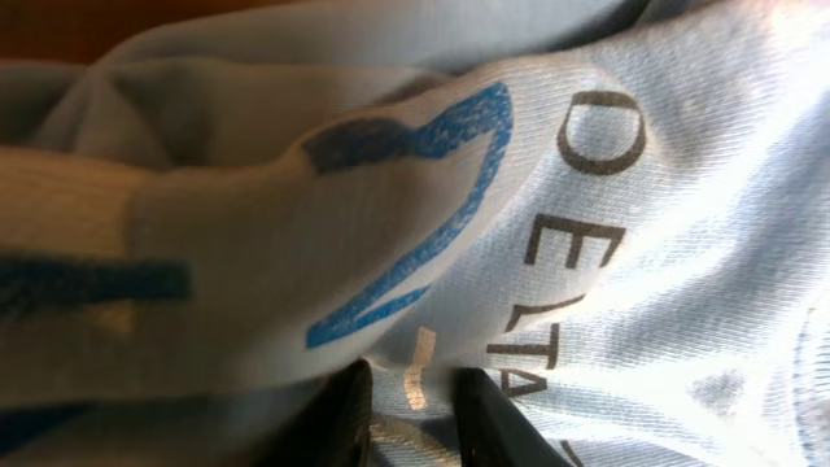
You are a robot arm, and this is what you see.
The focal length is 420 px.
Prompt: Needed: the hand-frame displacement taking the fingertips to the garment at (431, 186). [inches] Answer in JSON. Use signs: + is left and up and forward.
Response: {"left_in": -0.1, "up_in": 1.8, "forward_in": 0.2}

